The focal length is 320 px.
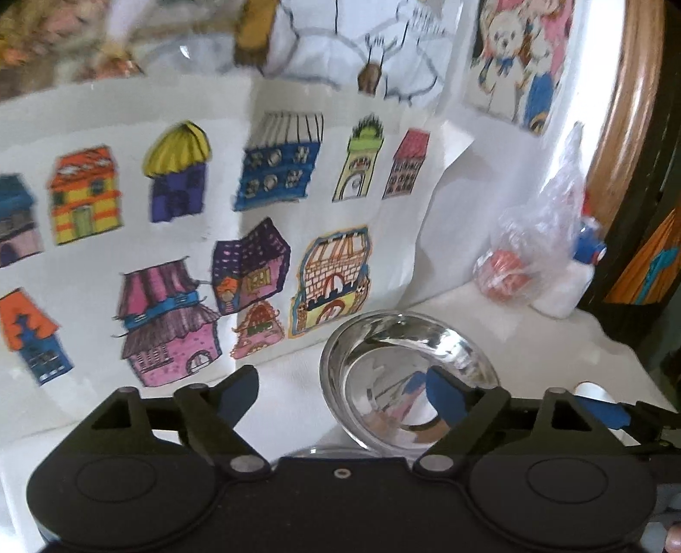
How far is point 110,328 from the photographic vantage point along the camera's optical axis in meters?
0.167

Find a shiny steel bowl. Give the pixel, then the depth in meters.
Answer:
[408, 376], 0.278 meters

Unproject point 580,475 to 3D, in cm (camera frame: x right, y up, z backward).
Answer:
(4.8, -3.9, -4.1)

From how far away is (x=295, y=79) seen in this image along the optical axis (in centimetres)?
15.6

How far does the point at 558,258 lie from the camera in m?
0.344

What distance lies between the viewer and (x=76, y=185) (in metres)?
0.114

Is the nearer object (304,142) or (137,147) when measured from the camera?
(137,147)

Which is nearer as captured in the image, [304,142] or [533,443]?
[533,443]

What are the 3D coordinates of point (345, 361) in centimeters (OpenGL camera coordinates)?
(0.4, -7.0, -26.1)

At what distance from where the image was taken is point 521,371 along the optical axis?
315mm

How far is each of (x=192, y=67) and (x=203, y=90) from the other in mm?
14

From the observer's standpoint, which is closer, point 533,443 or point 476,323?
point 533,443

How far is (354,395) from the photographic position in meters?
0.241

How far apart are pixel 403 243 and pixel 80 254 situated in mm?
268

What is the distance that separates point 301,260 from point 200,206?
3.73 inches

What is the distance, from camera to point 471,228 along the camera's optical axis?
379 mm

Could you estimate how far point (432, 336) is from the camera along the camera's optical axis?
1.005 feet

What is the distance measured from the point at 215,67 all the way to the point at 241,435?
0.239 m
